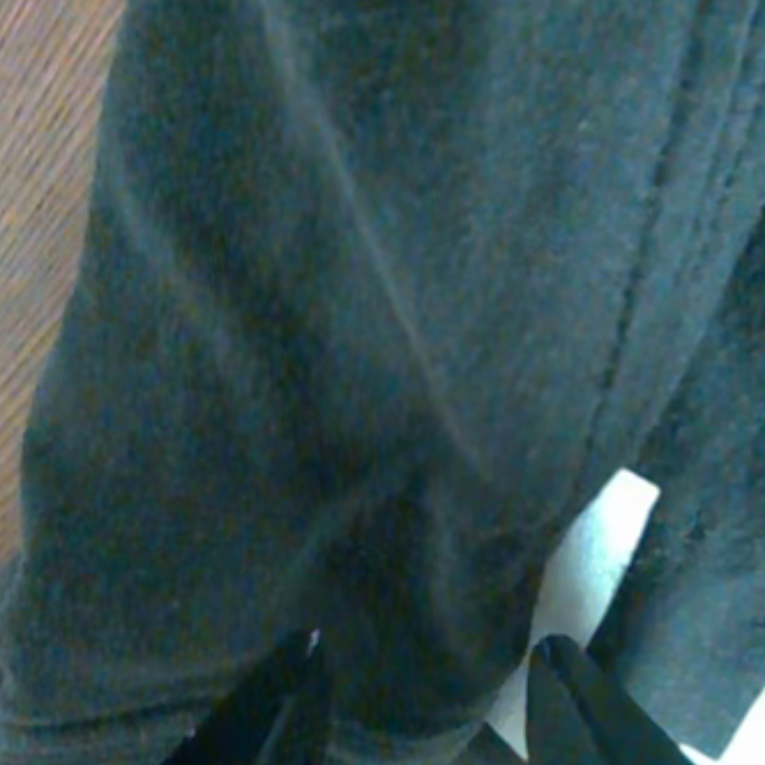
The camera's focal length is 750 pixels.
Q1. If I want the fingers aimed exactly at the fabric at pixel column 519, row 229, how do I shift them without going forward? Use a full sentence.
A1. For a straight-on approach to the fabric at pixel column 519, row 229, shift the end effector 1.0 centimetres to the right and 5.4 centimetres up.

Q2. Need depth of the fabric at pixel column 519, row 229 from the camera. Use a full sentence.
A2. The depth at the fabric at pixel column 519, row 229 is 7.9 centimetres.

